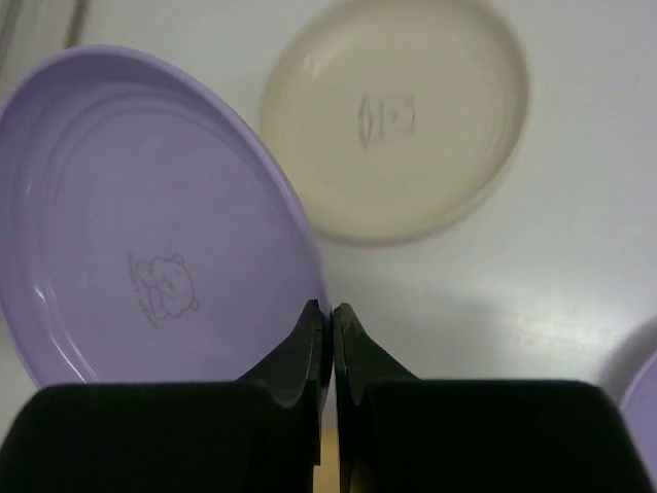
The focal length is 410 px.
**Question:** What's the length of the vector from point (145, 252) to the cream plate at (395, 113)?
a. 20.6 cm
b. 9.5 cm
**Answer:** a.

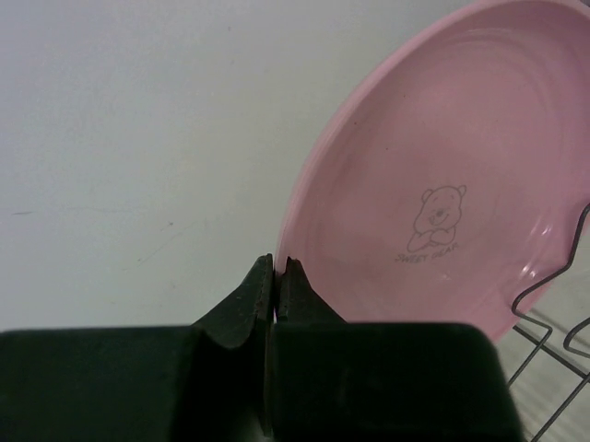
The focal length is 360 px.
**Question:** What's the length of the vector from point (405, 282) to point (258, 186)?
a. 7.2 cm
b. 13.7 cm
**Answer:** b.

